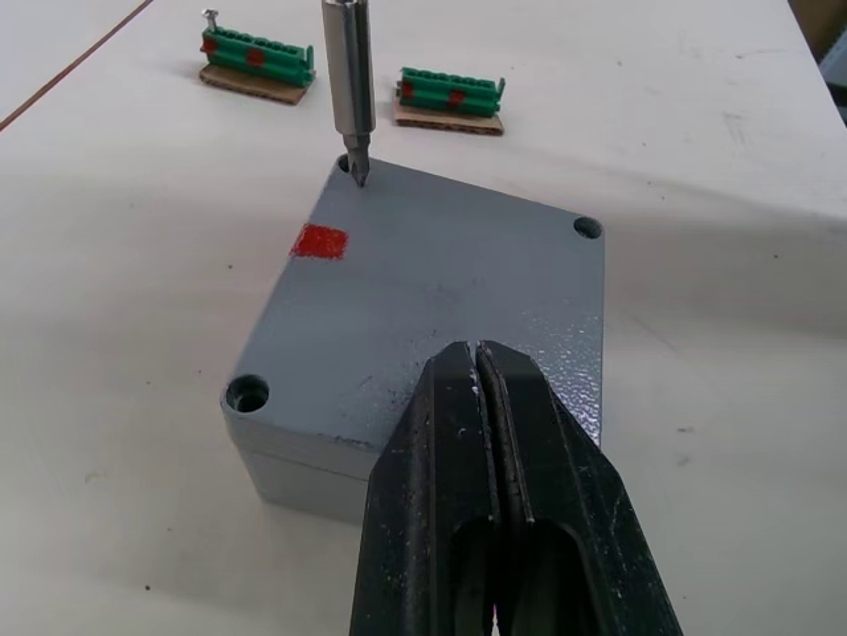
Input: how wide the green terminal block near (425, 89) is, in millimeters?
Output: I'd estimate 16 mm.
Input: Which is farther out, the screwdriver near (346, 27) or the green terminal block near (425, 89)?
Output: It's the green terminal block.
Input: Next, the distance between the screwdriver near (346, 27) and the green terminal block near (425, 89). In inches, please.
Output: Just about 6 in.
